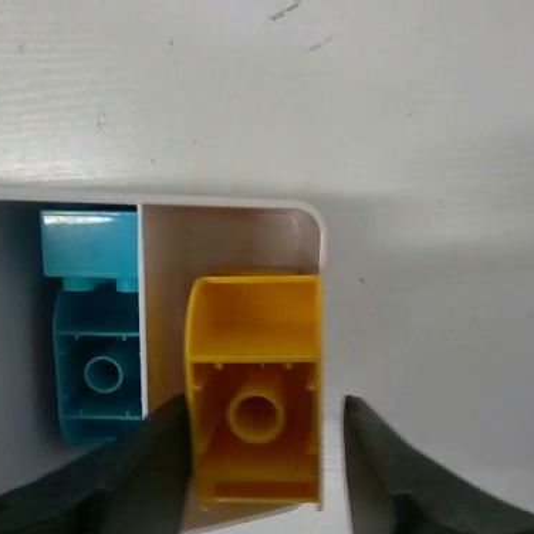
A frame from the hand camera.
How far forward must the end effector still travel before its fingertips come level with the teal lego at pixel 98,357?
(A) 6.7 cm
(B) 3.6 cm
B
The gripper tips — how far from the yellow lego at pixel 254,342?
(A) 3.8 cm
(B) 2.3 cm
B
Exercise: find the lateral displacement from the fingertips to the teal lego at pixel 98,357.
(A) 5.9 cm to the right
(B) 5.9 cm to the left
B
